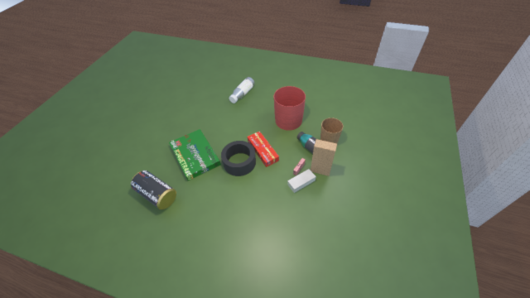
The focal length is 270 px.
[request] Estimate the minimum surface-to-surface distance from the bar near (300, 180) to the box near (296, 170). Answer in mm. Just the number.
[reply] 11
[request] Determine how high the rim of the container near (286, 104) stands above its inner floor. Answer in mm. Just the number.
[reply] 111
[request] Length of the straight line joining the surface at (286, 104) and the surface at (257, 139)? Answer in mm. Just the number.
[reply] 189
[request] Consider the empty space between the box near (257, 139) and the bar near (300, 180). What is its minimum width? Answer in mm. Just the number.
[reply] 87
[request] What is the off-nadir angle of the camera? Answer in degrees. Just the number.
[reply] 39
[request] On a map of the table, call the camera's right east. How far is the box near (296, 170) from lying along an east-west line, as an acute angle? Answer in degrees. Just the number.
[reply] 55
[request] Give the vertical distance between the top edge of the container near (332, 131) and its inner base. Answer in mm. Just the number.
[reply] 72
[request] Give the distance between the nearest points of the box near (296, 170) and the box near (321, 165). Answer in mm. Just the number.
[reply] 23
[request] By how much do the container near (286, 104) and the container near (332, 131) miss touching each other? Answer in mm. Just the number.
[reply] 79
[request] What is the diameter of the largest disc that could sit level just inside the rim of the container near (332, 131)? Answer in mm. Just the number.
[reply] 65
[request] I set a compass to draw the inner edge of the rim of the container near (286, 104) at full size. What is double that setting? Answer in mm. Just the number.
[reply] 102
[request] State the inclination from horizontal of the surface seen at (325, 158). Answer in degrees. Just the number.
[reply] 90
